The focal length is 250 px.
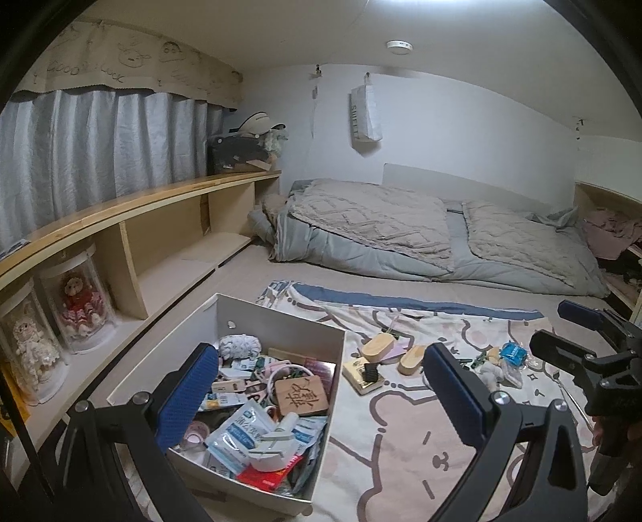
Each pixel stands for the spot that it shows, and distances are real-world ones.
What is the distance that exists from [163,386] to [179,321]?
0.571 metres

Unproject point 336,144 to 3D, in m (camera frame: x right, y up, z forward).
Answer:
(0.094, 0.686, 1.161)

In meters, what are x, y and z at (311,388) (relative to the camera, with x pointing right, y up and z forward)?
(-0.012, -0.174, 0.357)

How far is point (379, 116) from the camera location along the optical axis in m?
1.043

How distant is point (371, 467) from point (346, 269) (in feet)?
2.306

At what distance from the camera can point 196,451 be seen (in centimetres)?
24.7

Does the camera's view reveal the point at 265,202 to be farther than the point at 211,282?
Yes

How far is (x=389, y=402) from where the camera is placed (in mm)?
400

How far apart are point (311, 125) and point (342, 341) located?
116.4 cm

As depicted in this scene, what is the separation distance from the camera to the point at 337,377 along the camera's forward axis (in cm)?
35.1

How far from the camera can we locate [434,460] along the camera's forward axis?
0.898 feet

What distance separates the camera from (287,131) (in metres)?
1.171

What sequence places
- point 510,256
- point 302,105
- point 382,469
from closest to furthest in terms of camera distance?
point 382,469 → point 510,256 → point 302,105

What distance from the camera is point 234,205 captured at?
3.415 ft

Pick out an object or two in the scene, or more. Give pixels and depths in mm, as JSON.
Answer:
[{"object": "folded grey quilt", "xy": [401, 233], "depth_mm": 921}, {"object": "long wooden shelf", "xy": [161, 225], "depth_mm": 778}, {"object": "white box", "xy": [281, 321], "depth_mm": 446}, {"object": "blue packet", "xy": [514, 352], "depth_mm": 446}, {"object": "wooden plaque", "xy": [307, 398], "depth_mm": 344}]

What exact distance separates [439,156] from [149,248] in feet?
4.562

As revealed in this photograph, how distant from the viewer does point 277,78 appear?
1032 millimetres

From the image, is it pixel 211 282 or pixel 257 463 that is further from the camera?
pixel 211 282
